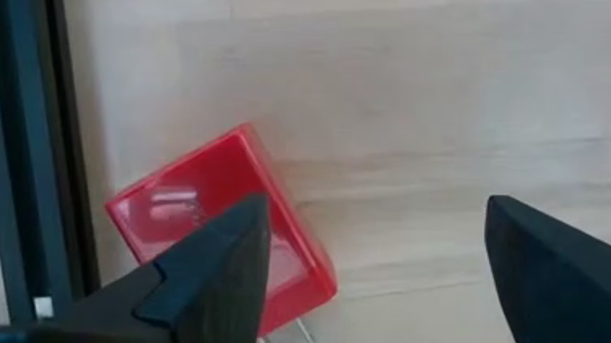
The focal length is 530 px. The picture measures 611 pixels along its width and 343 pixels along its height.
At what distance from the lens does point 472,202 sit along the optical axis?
18.8cm

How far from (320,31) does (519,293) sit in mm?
116

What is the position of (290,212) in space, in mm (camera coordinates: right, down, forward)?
(-4, 12, 160)

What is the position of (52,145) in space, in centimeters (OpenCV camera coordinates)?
(-7.9, -0.8, 16.8)

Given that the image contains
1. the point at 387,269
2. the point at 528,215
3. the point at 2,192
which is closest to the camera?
the point at 528,215

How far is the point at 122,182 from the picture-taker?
182 millimetres

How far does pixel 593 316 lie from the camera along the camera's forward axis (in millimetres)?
69

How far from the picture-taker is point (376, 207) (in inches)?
7.35

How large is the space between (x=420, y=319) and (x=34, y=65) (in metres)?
0.15

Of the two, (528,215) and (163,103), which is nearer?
(528,215)

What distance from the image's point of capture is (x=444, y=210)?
18.8 centimetres

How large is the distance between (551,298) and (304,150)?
0.372 feet

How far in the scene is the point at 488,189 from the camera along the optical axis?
187 millimetres

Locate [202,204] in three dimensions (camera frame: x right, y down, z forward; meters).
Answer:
(-0.030, 0.009, 0.158)

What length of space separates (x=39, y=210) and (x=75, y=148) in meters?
0.02

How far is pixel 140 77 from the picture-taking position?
0.18 meters

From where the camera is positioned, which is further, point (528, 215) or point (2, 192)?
point (2, 192)

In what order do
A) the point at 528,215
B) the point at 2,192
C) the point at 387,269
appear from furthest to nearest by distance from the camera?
the point at 387,269 > the point at 2,192 > the point at 528,215

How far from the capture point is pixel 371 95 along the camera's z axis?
18.2cm

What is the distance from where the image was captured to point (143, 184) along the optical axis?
157 millimetres

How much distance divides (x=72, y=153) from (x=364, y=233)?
10.2 cm

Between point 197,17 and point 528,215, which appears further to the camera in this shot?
point 197,17
